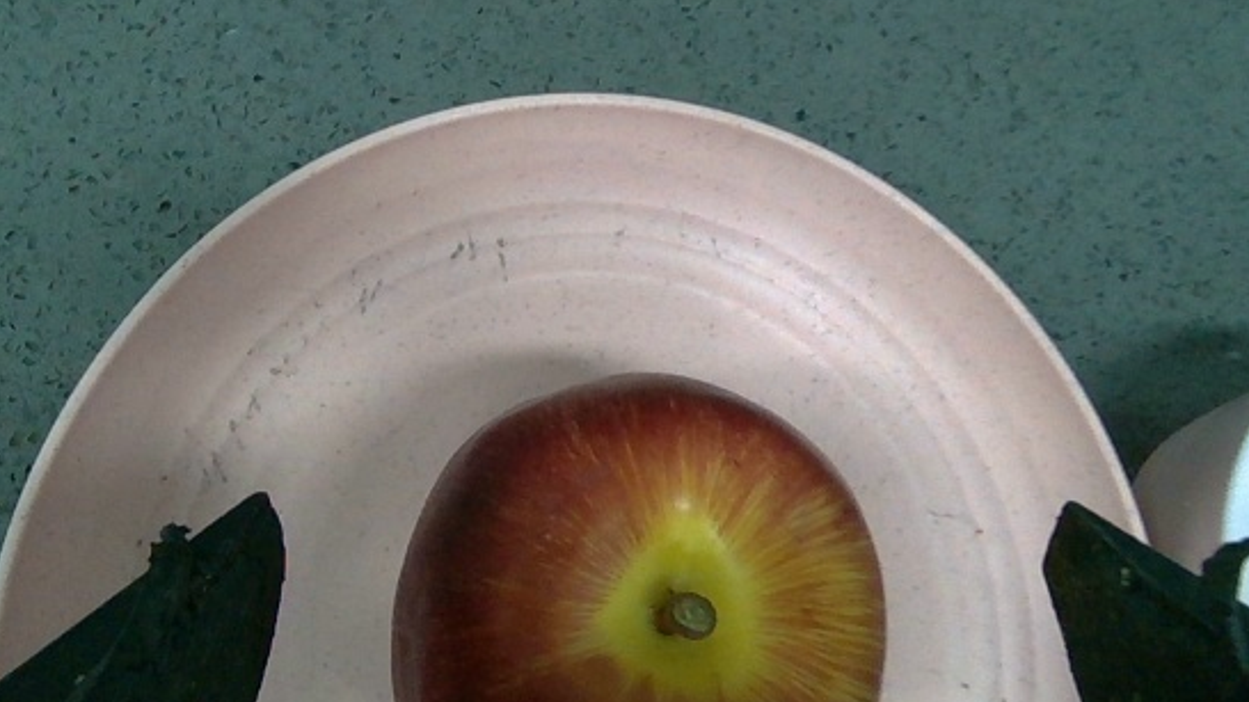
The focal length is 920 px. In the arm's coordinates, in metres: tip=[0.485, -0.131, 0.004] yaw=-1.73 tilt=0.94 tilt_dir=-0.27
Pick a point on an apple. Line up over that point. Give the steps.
Apple: pixel (641, 639)
Going straight down, the gripper lands at: (618, 569)
Gap right in the picture ≈ 0.003 m
Gap up in the picture ≈ -0.009 m
Picture right, in the arm's axes = (cos(yaw), sin(yaw)) = (cos(-1.73), sin(-1.73)) = (-0.159, -0.987)
Picture up, in the arm's axes = (-sin(yaw), cos(yaw)) = (0.987, -0.159)
Move = gap right × picture right + gap up × picture up = 0.003 × (-0.159, -0.987) + (-0.009) × (0.987, -0.159) = (-0.009, -0.002) m
Goal = tip + move = (0.485, -0.131) + (-0.009, -0.002) = (0.476, -0.133) m
Length of the move = √((-0.009)² + (-0.002)²) = 0.009 m
Already lined up (within 0.02 m)? 0.009 < 0.02, so yes
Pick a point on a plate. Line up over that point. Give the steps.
Plate: pixel (593, 238)
Going straight down, the gripper lands at: (618, 569)
Gap right in the picture ≈ 0.007 m, after correcting for the viewing angle (in raw pixels, the point is left of the landing spot)
Gap up in the picture ≈ 0.085 m
Picture right, in the arm's axes = (cos(yaw), sin(yaw)) = (cos(-1.73), sin(-1.73)) = (-0.159, -0.987)
Picture up, in the arm's axes = (-sin(yaw), cos(yaw)) = (0.987, -0.159)
Move = gap right × picture right + gap up × picture up = 0.007 × (-0.159, -0.987) + 0.085 × (0.987, -0.159) = (0.083, -0.020) m
Goal = tip + move = (0.485, -0.131) + (0.083, -0.020) = (0.568, -0.151) m
Length of the move = √(0.083² + (-0.020)²) = 0.085 m
Already lined up (within 0.02 m)? 0.085 ≥ 0.02, so no
